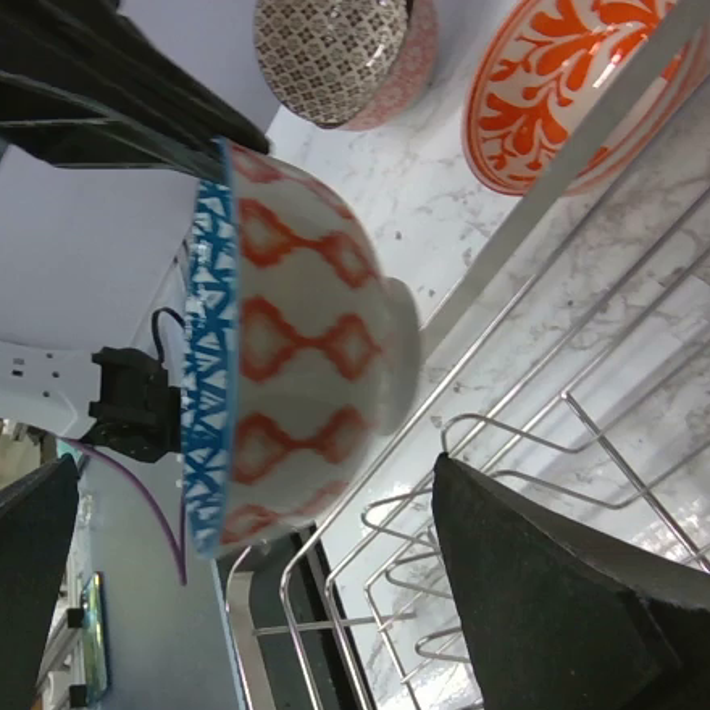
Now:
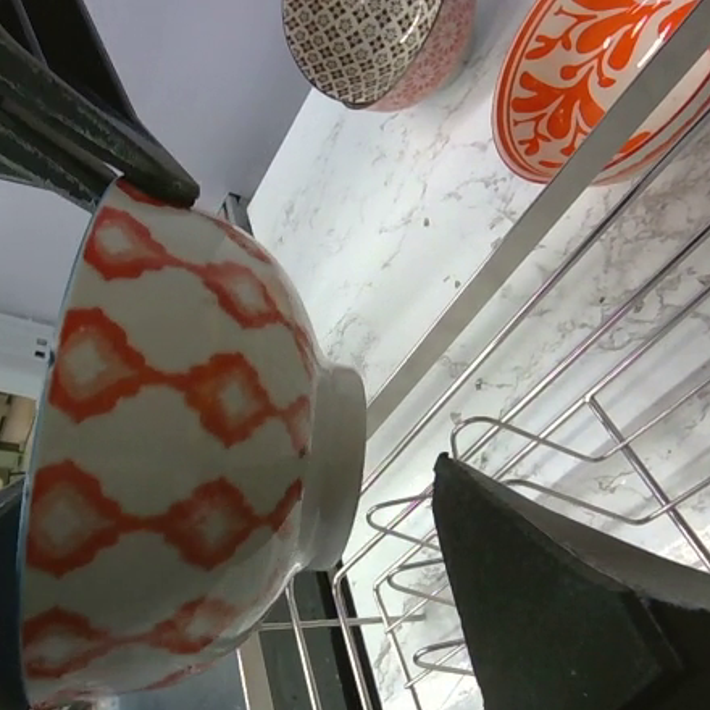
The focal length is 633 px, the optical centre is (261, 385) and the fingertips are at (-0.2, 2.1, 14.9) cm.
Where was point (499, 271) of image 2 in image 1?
[478, 279]
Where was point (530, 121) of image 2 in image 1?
[496, 138]
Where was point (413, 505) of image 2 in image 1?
[404, 503]
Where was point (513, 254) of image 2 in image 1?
[492, 261]
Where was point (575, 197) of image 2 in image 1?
[548, 207]
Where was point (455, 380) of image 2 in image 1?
[438, 383]
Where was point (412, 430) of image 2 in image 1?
[399, 432]
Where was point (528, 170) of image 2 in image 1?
[498, 183]
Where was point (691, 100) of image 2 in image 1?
[645, 119]
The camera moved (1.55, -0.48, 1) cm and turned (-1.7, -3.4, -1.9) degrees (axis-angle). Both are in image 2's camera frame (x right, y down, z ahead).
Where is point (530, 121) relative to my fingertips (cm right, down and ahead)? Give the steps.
In image 1: (496, 138)
Lens distortion: small
Corrected for the turn = (496, 138) rotated by (1.7, 3.4, 1.9) degrees = (552, 119)
Disparity in x = 552 - 530 = 22 px
Pixels from centre = 552 - 261 = 291 px
Depth = (focal length * move right - pixels from centre * move ahead) / disparity = (633 * 1.55 - 291 * 1) / 22 = (981.15 - 291) / 22 = 690.15 / 22 = 31.4 cm
Right of the camera ≈ 13.5 cm
Down from the camera ≈ -13.2 cm
From the fingertips = (right, down, depth) - fingertips = (13.5, -13.2, 31.4) - (-0.2, 2.1, 14.9) = (13.7, -15.3, 16.5) cm
Would the fingertips close on that exact spot? no
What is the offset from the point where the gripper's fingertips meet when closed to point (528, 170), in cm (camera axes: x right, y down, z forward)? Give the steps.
In image 1: (498, 183)
Lens distortion: small
Corrected for the turn = (498, 183) rotated by (1.7, 3.4, 1.9) degrees = (552, 166)
Disparity in x = 552 - 528 = 24 px
Pixels from centre = 552 - 261 = 291 px
Depth = (focal length * move right - pixels from centre * move ahead) / disparity = (633 * 1.55 - 291 * 1) / 24 = (981.15 - 291) / 24 = 690.15 / 24 = 28.8 cm
Right of the camera ≈ 12.3 cm
Down from the camera ≈ -9.9 cm
From the fingertips = (right, down, depth) - fingertips = (12.3, -9.9, 28.8) - (-0.2, 2.1, 14.9) = (12.5, -12.0, 13.9) cm
Would the fingertips close on that exact spot? no
